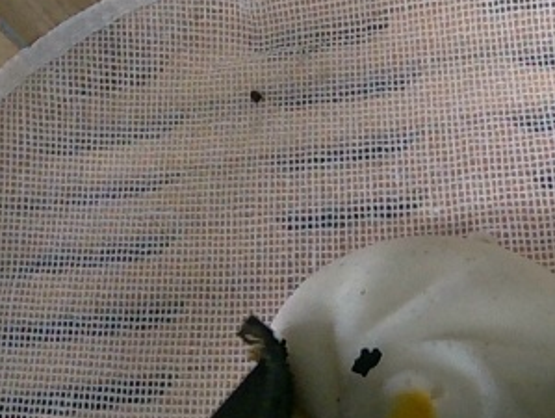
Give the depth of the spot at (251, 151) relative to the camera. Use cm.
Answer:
Depth: 14.7 cm.
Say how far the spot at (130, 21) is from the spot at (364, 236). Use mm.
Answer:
About 63 mm, straight-line.
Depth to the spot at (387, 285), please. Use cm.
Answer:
Somewhere near 9.4 cm.
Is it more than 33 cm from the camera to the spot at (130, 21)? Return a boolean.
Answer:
false
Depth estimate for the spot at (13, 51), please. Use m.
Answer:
The camera is 0.147 m from the spot at (13, 51).
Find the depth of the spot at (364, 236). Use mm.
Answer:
Looks like 136 mm.
